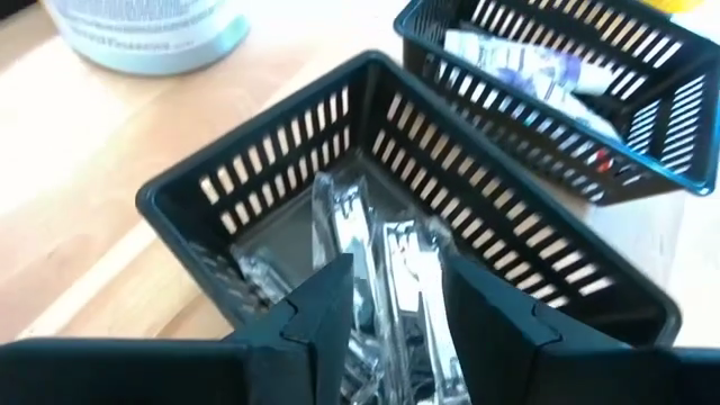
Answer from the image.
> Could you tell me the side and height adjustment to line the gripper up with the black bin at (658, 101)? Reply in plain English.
To center the black bin at (658, 101) on the tool axis, the gripper moves 16.5 cm to the right and 4.1 cm up.
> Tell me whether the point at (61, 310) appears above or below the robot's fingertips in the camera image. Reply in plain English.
The point at (61, 310) appears below the robot's fingertips in the camera image.
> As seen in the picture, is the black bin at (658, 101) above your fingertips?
Yes.
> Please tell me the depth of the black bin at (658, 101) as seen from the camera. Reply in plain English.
The camera sees the black bin at (658, 101) at a depth of 21.4 cm.
